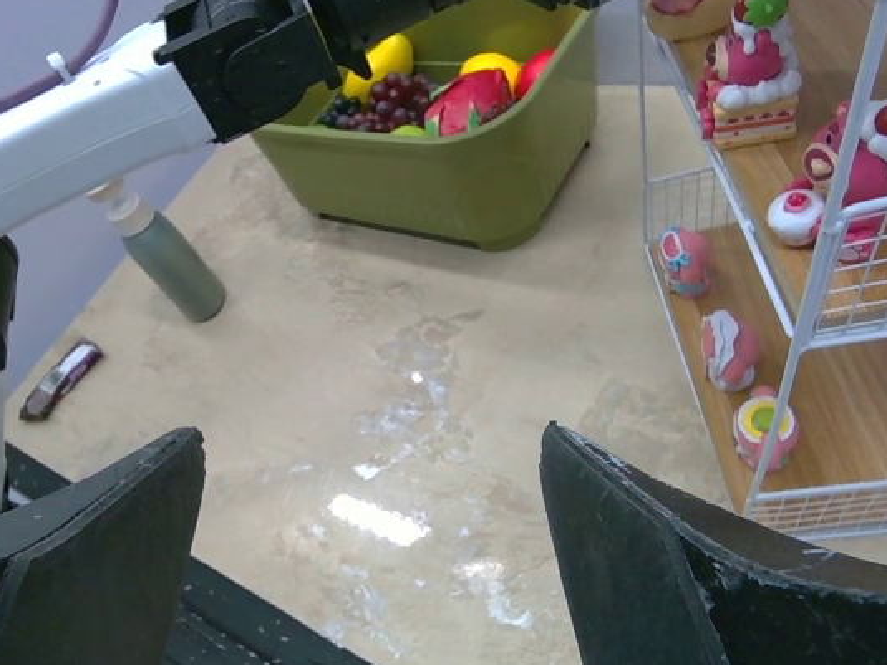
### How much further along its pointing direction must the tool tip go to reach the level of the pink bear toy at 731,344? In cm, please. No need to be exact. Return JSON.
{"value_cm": 23}

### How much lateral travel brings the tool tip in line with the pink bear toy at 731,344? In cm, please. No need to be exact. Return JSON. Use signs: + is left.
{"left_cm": -26}

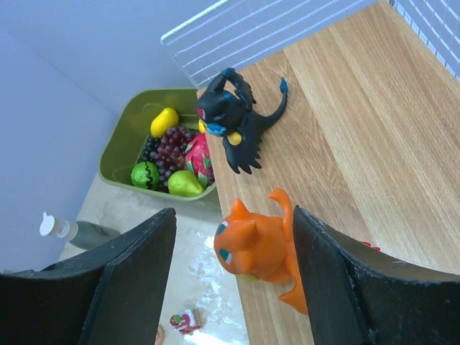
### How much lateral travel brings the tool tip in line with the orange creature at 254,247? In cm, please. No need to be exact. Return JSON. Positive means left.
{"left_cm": -1}

